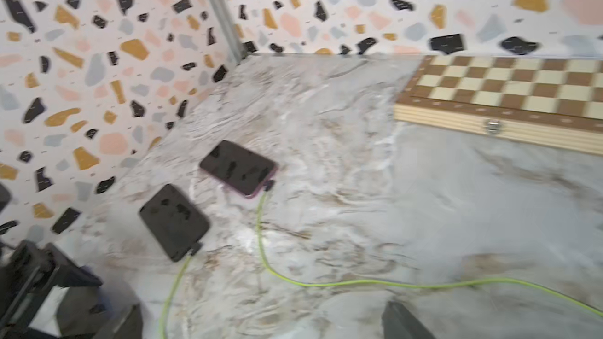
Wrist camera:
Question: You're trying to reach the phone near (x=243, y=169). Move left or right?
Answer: Left.

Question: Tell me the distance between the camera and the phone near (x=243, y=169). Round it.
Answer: 20 inches.

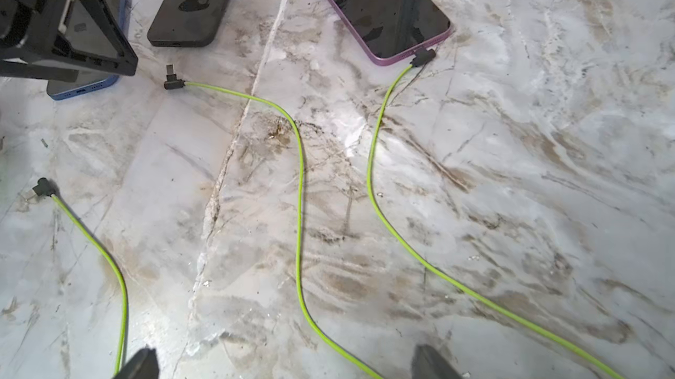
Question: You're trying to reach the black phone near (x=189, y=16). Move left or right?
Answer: Left.

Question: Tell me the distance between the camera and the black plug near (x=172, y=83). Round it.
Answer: 12 inches.

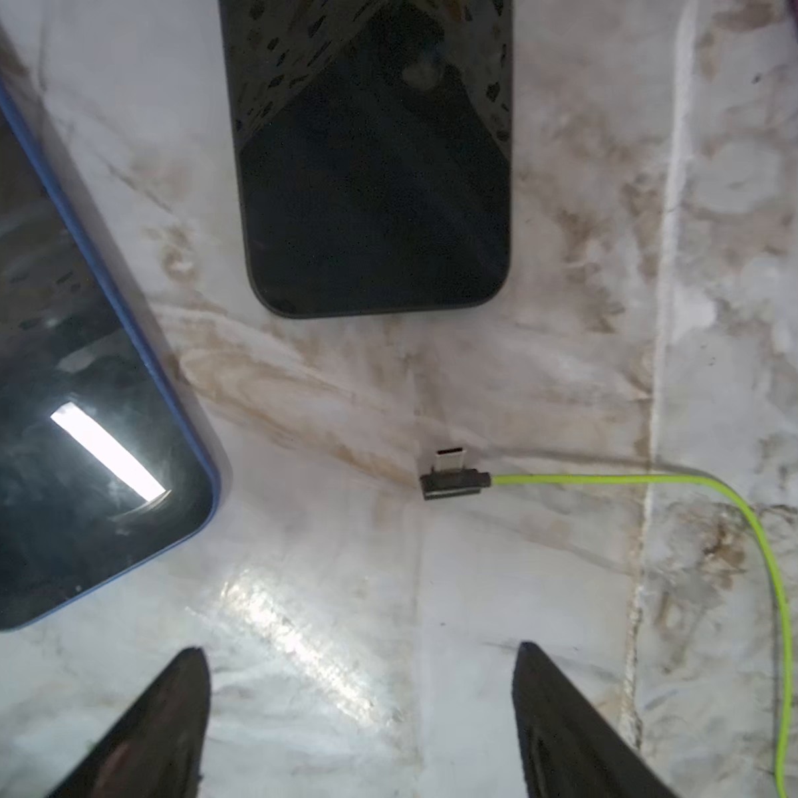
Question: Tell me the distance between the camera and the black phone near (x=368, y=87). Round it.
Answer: 4 inches.

